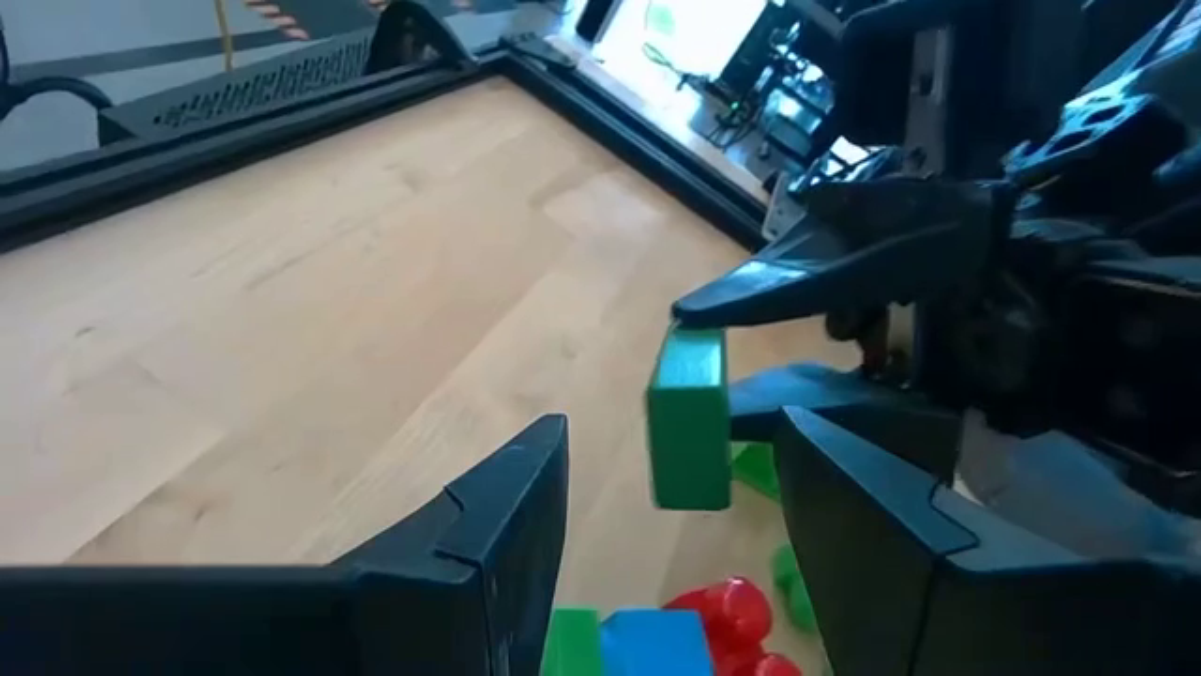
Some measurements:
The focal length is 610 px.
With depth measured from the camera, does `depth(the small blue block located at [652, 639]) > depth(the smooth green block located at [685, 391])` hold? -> Yes
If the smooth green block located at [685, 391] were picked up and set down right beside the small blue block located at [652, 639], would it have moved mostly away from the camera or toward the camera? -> Away from the camera
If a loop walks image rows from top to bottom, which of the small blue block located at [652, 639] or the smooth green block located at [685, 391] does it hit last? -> The small blue block
